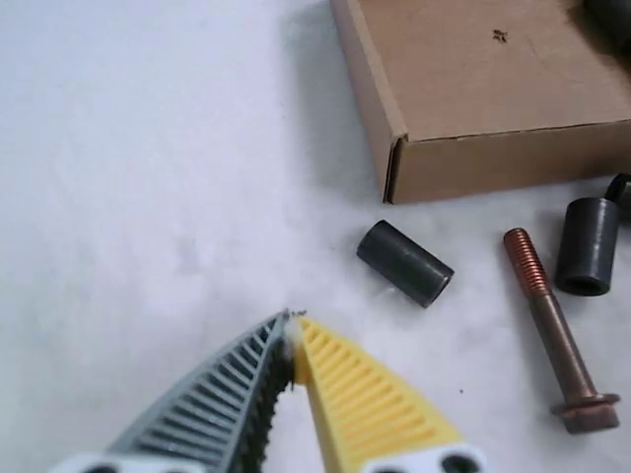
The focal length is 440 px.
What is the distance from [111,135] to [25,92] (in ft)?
0.239

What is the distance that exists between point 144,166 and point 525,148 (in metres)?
0.177

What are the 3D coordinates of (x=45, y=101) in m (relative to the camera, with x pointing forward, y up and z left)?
(0.256, 0.078, 0.156)

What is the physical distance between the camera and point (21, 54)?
27.9 centimetres

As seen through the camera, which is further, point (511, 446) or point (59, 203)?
point (59, 203)

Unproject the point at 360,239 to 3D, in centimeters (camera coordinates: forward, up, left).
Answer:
(19.5, -0.2, -1.9)

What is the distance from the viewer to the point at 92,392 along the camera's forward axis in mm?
174

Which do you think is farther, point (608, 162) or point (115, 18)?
point (115, 18)

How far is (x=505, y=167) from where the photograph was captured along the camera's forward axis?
18.1 cm

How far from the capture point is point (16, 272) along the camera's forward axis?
20.4cm

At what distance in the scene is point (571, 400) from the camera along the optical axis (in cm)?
14.9

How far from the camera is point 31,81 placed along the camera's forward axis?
266 millimetres

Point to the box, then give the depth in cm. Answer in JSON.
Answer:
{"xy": [473, 163], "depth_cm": 17.7}

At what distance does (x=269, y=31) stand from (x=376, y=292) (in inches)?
6.92

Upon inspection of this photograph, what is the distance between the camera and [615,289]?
17.4 cm

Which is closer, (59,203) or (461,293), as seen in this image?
(461,293)

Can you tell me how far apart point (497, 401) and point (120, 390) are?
0.141 meters

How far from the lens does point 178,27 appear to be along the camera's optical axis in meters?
0.276
